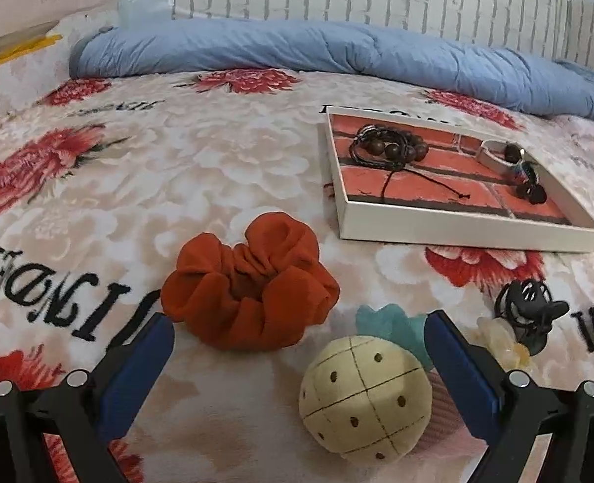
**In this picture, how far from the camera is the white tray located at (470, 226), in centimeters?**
approximately 21.7 centimeters

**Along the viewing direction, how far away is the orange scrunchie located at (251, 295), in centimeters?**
approximately 17.1 centimeters

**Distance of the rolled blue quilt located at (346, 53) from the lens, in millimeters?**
approximately 698 millimeters

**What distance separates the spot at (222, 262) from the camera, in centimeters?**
approximately 17.3 centimeters

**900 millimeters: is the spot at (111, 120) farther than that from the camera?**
no

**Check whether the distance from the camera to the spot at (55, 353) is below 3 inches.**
no

